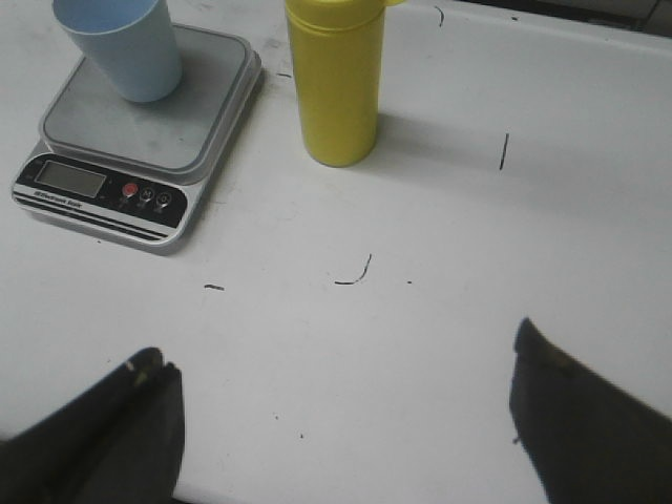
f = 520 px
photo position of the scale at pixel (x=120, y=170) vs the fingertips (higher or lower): Higher
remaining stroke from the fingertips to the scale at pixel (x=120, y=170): 31 centimeters
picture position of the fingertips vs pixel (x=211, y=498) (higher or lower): Higher
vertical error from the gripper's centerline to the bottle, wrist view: Up: 8 centimeters
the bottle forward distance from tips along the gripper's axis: 23 centimeters
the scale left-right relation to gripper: Left
